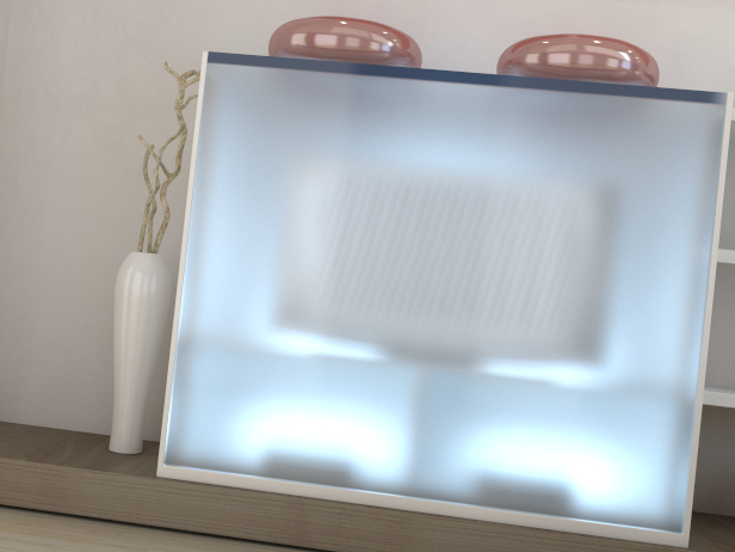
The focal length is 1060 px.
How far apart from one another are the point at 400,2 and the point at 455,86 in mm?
845

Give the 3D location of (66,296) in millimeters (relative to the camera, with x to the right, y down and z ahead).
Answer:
(-1194, 83, 4131)

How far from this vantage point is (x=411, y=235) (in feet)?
11.0

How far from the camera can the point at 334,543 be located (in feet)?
10.9

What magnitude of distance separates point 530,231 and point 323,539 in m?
1.16

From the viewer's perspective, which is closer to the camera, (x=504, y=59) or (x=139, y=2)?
(x=504, y=59)

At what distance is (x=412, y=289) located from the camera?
3364 millimetres

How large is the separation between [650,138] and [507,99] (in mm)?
453

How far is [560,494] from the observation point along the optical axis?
3.32 metres

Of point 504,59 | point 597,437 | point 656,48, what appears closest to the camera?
point 597,437

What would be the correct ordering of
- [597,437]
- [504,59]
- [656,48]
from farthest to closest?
[656,48] → [504,59] → [597,437]

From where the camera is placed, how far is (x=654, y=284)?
3.32 meters

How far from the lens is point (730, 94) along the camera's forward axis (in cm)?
331

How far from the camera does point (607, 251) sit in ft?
10.9

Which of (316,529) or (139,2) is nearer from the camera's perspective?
(316,529)

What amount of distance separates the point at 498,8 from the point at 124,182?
1.59 metres

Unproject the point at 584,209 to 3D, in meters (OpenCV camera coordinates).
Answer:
(0.67, -0.21, 3.33)

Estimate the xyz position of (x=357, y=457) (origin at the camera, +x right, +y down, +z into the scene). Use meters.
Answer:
(-0.03, 0.57, 3.37)

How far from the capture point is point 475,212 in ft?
11.0

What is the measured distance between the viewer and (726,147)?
3.31 m

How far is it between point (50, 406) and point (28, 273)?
539 millimetres

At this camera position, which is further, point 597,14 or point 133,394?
point 597,14

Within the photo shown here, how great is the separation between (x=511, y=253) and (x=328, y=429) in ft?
2.62
